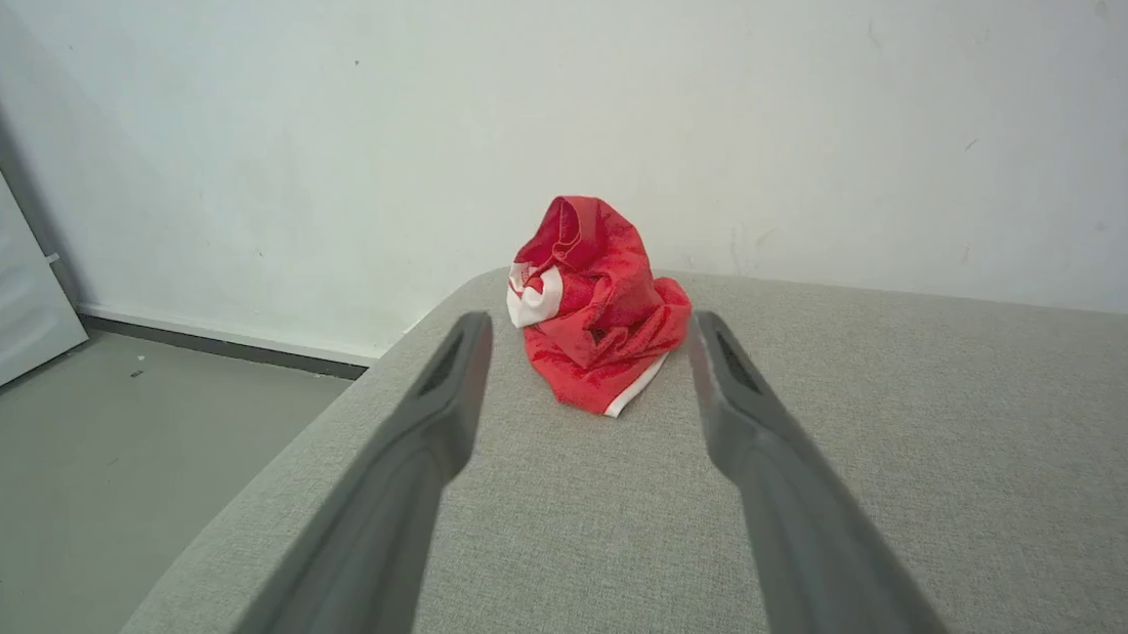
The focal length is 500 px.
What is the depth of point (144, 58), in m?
0.775
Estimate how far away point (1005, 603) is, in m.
0.212
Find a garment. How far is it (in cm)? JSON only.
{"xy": [595, 308], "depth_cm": 32.4}
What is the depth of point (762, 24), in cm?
52.9
